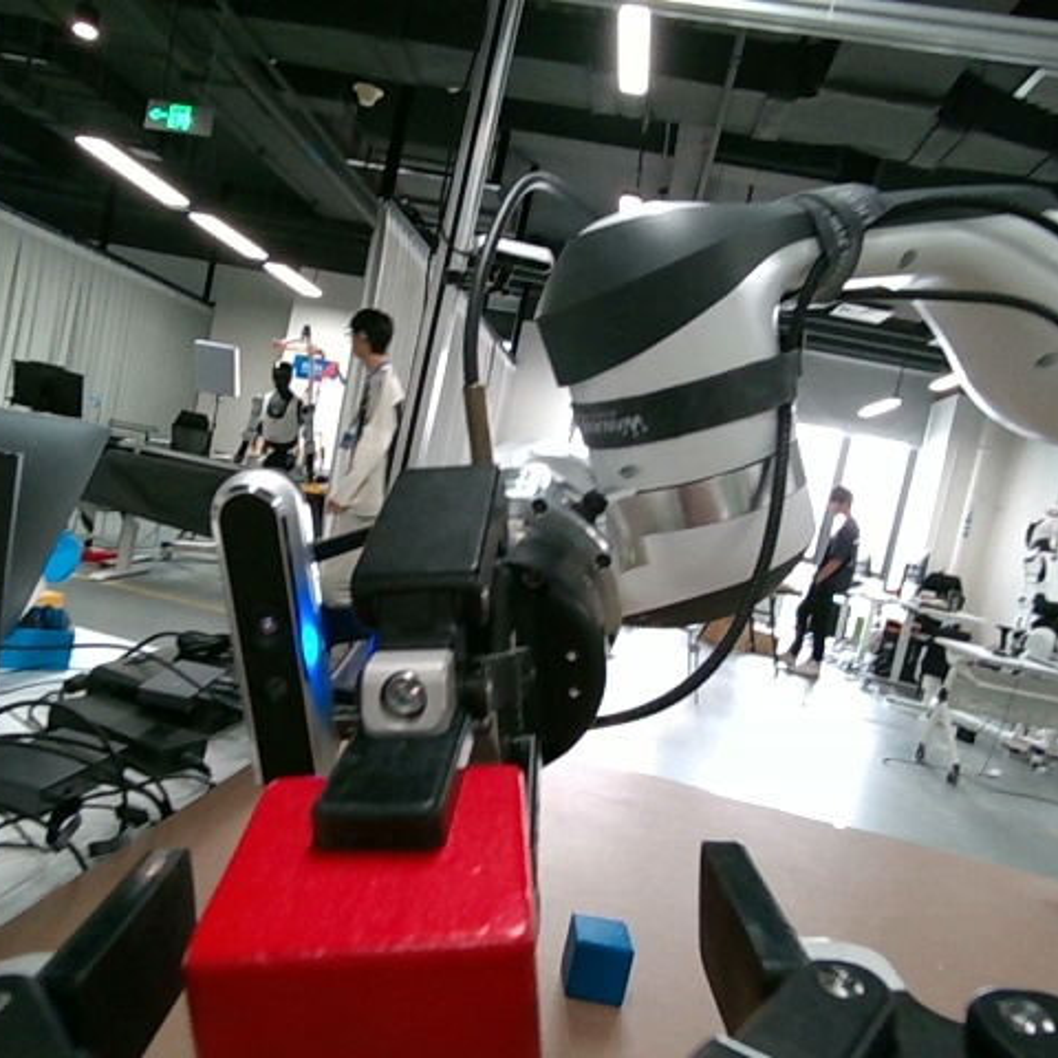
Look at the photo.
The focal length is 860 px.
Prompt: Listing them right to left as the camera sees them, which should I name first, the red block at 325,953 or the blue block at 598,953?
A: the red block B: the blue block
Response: B

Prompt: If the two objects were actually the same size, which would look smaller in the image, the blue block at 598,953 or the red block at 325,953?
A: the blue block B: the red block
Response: A

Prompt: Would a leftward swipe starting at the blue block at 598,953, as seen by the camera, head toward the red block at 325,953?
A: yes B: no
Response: A

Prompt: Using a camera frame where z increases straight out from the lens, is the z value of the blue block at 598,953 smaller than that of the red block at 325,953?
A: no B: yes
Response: A

